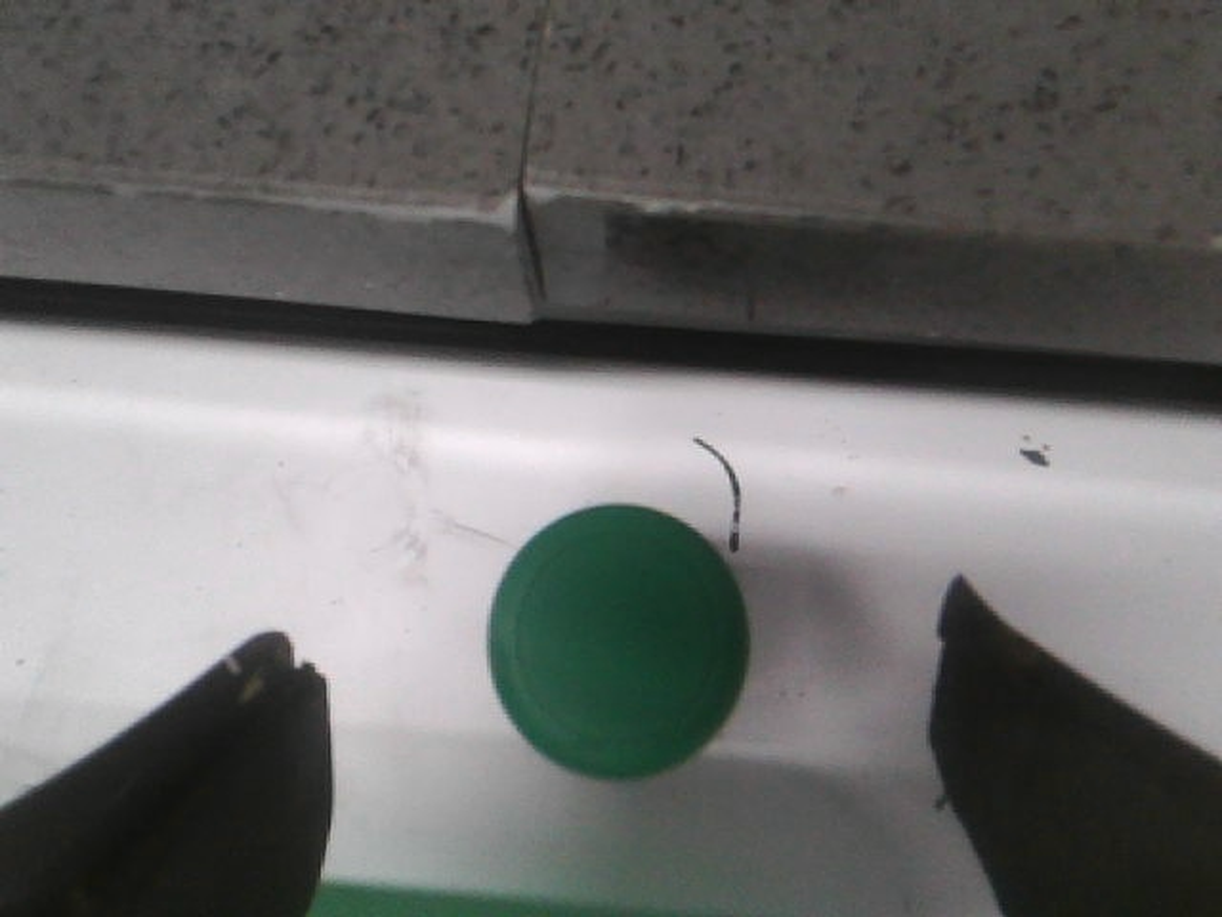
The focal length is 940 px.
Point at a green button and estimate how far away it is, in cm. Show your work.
Pixel: (617, 631)
Edges: (618, 507), (618, 776)
Size in pixels = 776 - 507 = 269 px
Real size ~ 3.8 cm
Depth = focal length * real size / size in pixels = 940 * 3.8 / 269 = 13.3 cm
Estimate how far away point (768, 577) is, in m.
0.210
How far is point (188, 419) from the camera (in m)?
0.221
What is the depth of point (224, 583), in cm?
21.1
